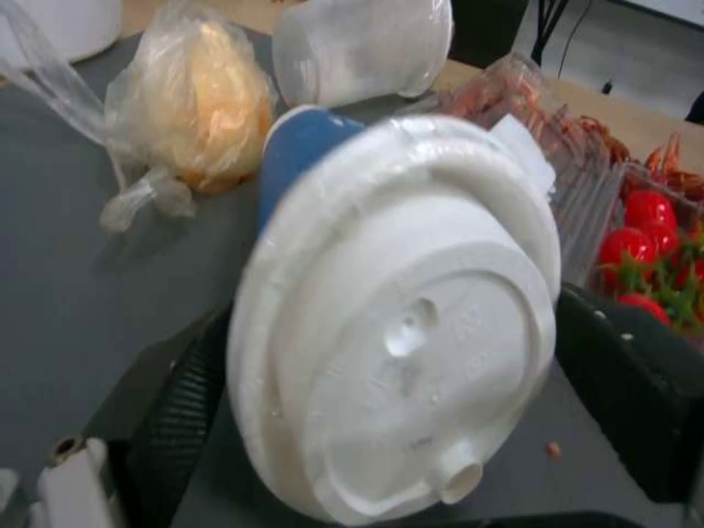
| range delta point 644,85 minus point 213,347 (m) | 2.145 |
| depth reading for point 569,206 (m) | 0.226 |
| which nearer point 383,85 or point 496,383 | point 496,383 |
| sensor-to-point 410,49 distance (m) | 0.299 |
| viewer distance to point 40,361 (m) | 0.120 |
